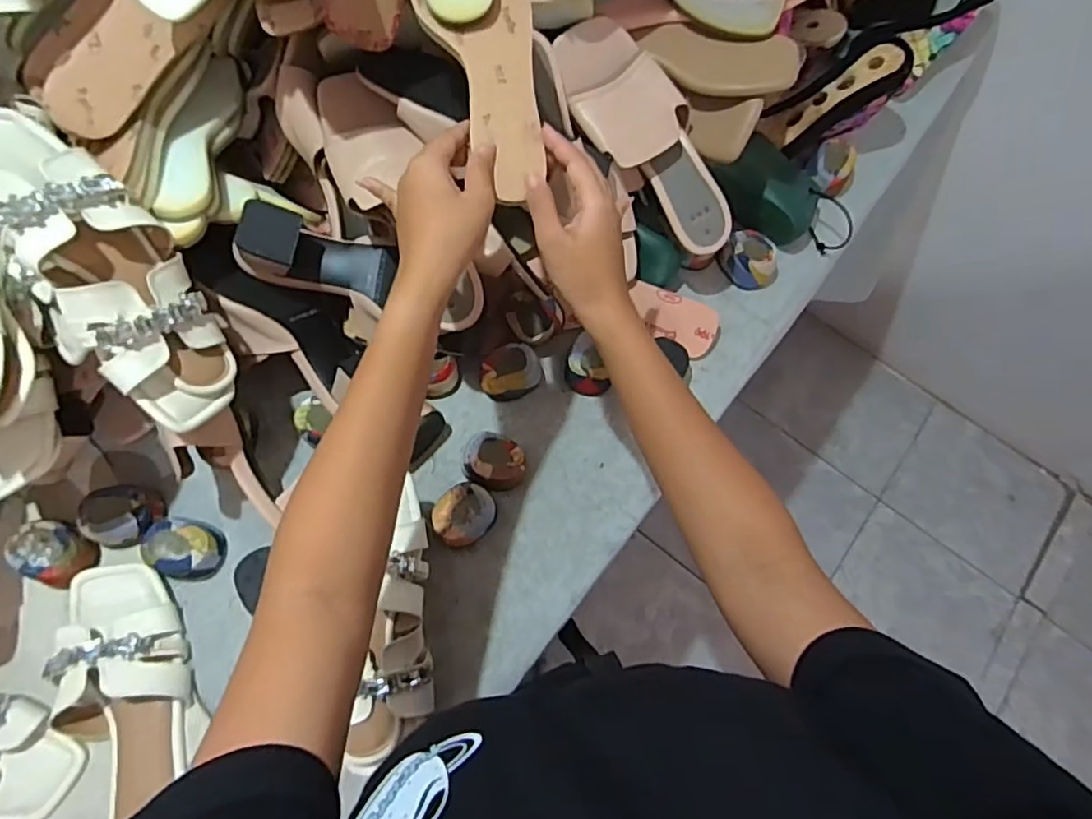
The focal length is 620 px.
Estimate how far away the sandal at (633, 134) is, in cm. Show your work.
Endpoints: (558, 35), (730, 234)
Physical span ≈ 25.6 cm
Apparent span = sqrt((730 - 558)^2 + (234 - 35)^2) = 263 px
Distance from the camera = focal length * physical span / apparent span = 620 * 25.6 / 263 = 60.3 cm
